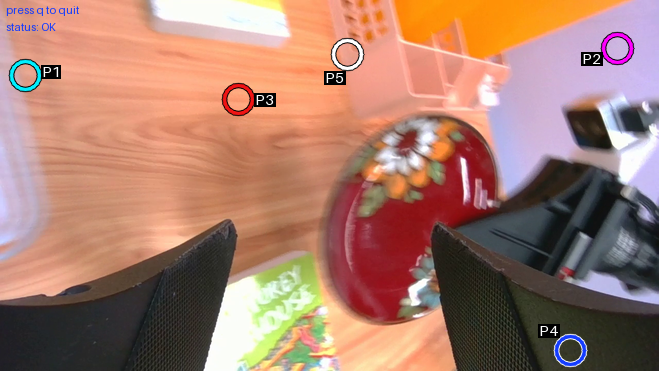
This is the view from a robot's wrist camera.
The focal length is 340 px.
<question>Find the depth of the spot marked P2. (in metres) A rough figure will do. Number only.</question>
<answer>0.58</answer>
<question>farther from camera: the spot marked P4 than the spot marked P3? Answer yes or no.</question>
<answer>no</answer>
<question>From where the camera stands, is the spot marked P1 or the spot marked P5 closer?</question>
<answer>spot marked P1</answer>
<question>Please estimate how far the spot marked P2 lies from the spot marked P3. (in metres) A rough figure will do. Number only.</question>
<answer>0.66</answer>
